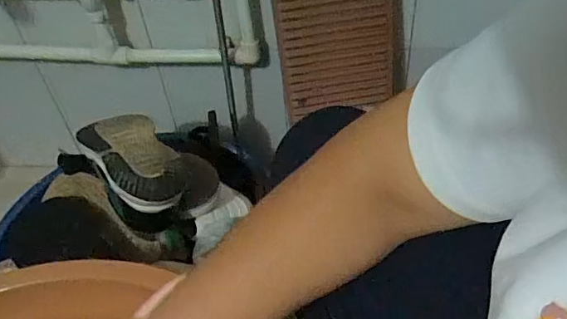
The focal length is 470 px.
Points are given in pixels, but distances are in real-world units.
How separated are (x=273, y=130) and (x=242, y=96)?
0.11 m

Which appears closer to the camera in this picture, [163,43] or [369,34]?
[369,34]

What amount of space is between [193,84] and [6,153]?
0.56m

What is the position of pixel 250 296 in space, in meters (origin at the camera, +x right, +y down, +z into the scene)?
(-0.022, 0.093, 0.320)

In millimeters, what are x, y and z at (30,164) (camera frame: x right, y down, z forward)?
(-640, 13, 1251)

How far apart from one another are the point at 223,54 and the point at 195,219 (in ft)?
1.10

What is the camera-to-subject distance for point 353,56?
0.83 metres

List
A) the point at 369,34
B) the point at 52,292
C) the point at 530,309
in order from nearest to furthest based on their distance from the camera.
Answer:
the point at 530,309 → the point at 52,292 → the point at 369,34

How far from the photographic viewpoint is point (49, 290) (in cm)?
48.6

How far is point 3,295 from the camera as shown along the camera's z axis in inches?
18.91

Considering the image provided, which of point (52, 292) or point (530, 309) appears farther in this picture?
point (52, 292)

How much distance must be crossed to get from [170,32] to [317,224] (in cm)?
73.9

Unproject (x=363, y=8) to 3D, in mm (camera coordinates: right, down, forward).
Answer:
(132, -247, 776)

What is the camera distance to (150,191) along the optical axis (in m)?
0.62

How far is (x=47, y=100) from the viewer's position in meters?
1.13

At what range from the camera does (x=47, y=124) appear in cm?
118.1

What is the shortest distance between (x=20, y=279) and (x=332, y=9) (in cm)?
57.5

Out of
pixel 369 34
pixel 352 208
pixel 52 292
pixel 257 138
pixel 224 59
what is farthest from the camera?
pixel 257 138

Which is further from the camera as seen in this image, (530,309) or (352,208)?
(352,208)

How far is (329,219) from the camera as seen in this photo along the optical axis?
315mm

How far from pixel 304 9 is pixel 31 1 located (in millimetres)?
526

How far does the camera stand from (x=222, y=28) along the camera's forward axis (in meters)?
0.88

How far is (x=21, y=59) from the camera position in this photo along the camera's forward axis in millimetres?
1006
